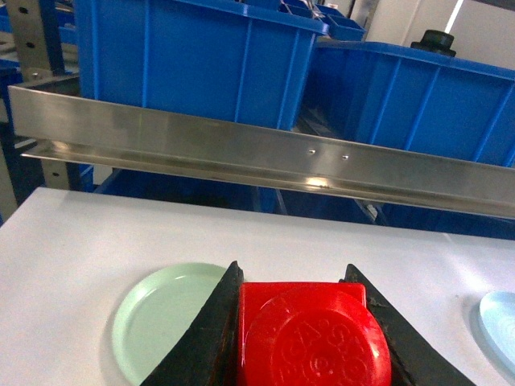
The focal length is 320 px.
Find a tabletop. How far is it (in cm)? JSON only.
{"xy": [81, 266], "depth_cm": 43.2}
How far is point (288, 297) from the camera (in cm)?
7.2
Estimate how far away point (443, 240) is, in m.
0.664
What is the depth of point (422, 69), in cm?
47.6
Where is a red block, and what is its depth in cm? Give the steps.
Pixel: (310, 333)
Endpoints: (239, 334), (383, 334)
Size in the image = 383 - 239 = 144 px
True size ~ 3.1 cm
Depth = focal length * true size / size in the image = 320 * 3.1 / 144 = 6.9 cm
